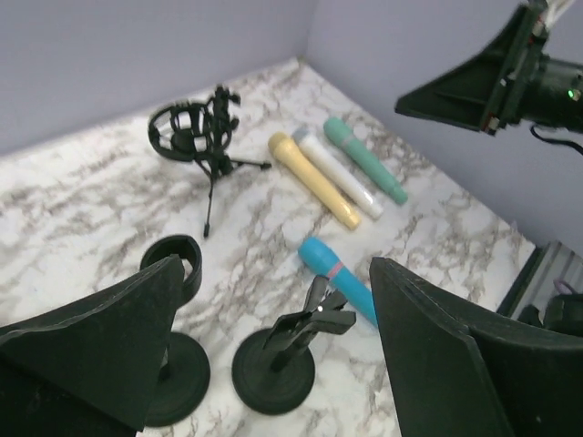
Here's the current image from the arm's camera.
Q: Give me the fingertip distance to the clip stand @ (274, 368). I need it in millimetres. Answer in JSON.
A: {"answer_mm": 347}
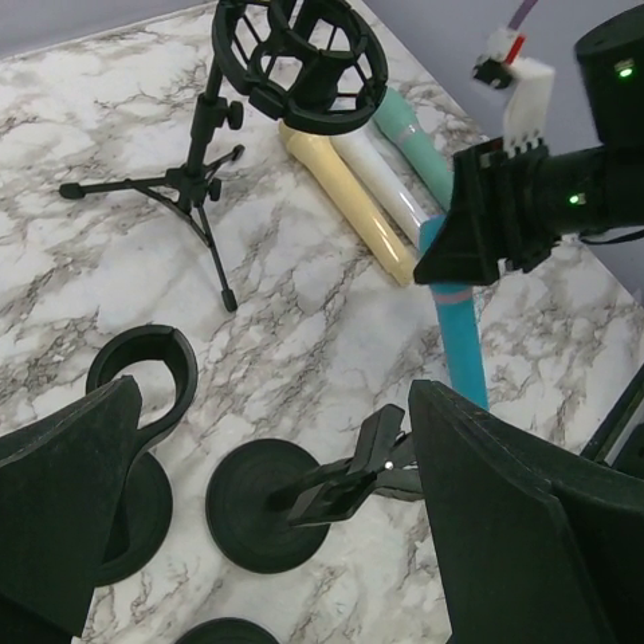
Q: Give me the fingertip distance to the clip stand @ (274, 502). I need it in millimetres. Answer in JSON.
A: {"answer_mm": 308}
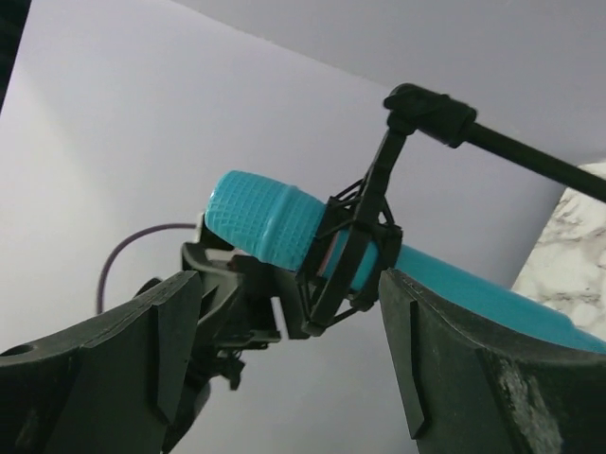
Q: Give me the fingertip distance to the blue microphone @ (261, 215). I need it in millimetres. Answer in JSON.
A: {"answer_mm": 48}
